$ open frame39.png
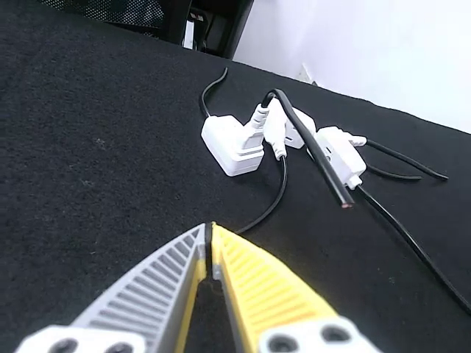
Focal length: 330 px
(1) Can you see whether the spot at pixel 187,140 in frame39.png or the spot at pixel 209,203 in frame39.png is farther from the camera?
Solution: the spot at pixel 187,140 in frame39.png
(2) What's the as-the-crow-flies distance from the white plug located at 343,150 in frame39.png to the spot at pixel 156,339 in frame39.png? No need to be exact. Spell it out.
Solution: twenty-two centimetres
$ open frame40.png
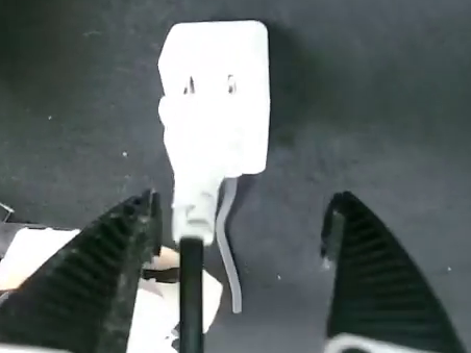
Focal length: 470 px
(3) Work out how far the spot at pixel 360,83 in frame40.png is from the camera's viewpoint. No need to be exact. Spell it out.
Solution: fifteen centimetres
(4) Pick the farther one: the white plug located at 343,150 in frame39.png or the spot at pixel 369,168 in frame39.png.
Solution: the spot at pixel 369,168 in frame39.png
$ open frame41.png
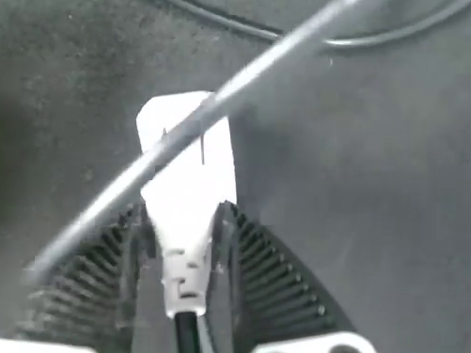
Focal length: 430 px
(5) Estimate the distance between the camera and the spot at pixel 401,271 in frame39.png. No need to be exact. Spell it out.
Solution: twenty-four centimetres
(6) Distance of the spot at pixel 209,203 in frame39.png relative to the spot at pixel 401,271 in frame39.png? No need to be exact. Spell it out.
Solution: fifteen centimetres
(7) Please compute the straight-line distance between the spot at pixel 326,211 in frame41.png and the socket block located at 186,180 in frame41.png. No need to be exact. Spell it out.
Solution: seven centimetres
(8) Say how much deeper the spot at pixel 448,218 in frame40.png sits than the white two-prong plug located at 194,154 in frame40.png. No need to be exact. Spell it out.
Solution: seven centimetres
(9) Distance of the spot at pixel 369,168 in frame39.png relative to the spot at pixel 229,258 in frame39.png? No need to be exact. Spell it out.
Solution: twenty-five centimetres
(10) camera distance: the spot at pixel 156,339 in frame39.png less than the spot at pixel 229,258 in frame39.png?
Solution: yes
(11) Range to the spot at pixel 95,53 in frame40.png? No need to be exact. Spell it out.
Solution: fifteen centimetres
